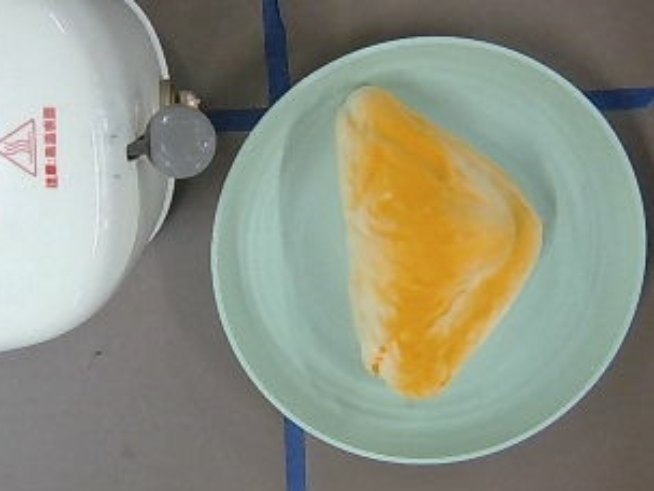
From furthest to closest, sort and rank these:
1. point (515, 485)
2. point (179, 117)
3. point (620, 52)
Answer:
1. point (515, 485)
2. point (620, 52)
3. point (179, 117)

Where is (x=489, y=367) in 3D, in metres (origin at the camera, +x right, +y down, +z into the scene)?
(0.079, 0.059, 0.490)

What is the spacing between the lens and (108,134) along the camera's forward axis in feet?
1.013

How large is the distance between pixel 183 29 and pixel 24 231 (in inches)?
6.99

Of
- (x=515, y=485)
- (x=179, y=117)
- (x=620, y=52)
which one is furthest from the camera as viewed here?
(x=515, y=485)

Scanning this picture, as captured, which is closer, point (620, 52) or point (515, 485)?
point (620, 52)

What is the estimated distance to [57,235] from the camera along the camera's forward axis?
1.017 feet

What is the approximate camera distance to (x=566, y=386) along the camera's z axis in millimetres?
482

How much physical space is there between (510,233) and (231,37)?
15.6cm

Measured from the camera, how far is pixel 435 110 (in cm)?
46.2

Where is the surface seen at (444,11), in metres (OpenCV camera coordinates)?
(0.054, -0.109, 0.462)

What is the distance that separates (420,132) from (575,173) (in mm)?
83

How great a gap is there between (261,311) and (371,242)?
71 mm

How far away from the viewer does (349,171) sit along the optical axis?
1.439ft

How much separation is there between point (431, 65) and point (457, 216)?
73mm

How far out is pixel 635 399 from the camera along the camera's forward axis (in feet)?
1.664

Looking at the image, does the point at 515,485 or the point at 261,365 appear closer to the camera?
the point at 261,365

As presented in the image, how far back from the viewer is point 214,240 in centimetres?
44.8

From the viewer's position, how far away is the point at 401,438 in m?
0.485

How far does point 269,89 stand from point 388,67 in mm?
57

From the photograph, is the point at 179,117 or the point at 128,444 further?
the point at 128,444

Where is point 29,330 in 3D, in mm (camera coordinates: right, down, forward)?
(-96, 27, 318)

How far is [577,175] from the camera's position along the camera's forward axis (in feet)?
1.539
